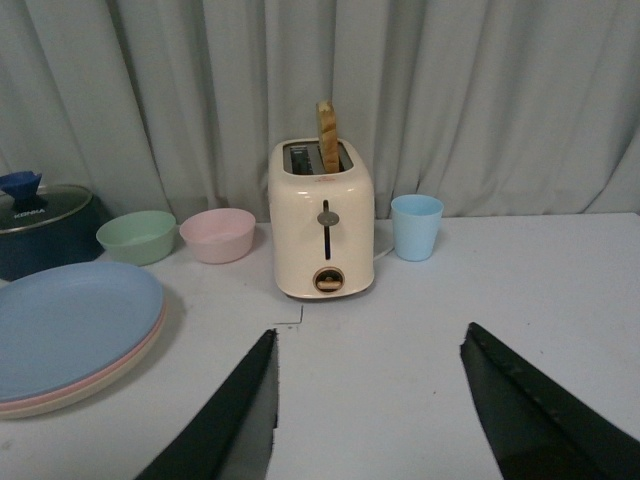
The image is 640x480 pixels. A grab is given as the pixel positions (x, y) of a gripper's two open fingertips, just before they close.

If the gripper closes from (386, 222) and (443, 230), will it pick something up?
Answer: Yes

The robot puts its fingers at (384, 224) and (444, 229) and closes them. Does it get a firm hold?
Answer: Yes

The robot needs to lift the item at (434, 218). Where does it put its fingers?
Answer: [[384, 225], [444, 232]]

